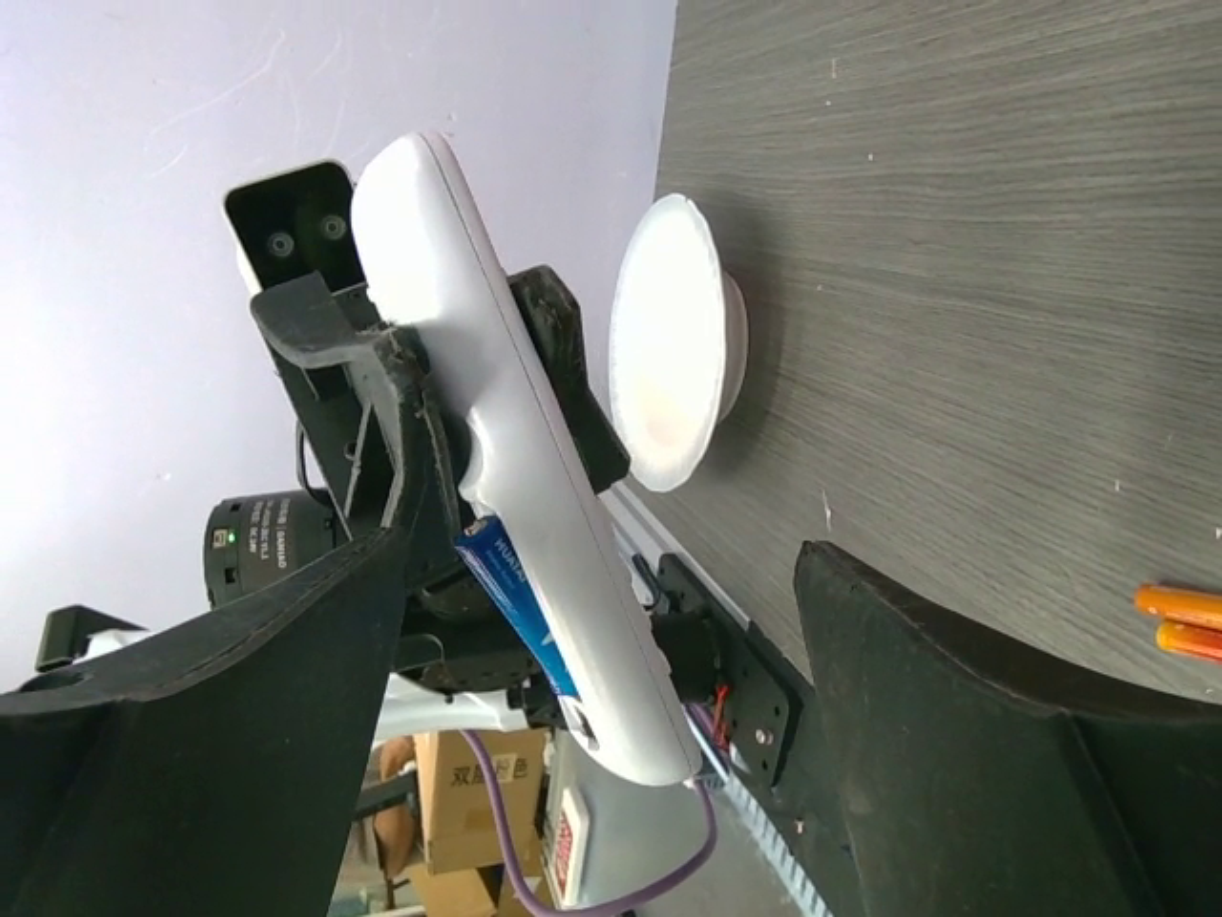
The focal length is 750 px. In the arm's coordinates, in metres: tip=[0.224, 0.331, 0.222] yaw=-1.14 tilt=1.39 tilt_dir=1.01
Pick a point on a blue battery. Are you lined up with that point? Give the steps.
Blue battery: at (485, 549)
Going straight down, the gripper lands at: (599, 548)
Gap right in the picture ≈ -0.008 m
Gap up in the picture ≈ 0.000 m
Picture right, in the arm's axes = (cos(yaw), sin(yaw)) = (cos(-1.14), sin(-1.14)) = (0.418, -0.909)
Picture up, in the arm's axes = (-sin(yaw), cos(yaw)) = (0.909, 0.418)
Move = gap right · picture right + gap up · picture up = -0.008 · (0.418, -0.909) + 0.000 · (0.909, 0.418) = (-0.003, 0.007) m
Goal = tip + move = (0.224, 0.331) + (-0.003, 0.007) = (0.221, 0.338) m
Distance to move = √((-0.003)² + 0.007²) = 0.008 m
Lined up (within 0.02 m)? 0.008 < 0.02, so yes
